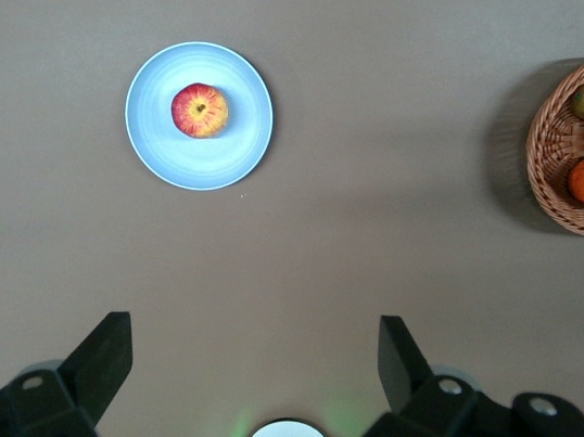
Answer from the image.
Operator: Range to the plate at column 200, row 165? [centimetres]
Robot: ~59.3 centimetres
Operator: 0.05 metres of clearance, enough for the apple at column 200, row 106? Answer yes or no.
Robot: no
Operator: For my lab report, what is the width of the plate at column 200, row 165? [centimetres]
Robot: ~19.7 centimetres
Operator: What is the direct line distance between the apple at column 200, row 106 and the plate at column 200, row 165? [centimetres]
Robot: ~9.8 centimetres
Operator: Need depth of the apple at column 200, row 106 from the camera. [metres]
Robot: ~0.527 metres
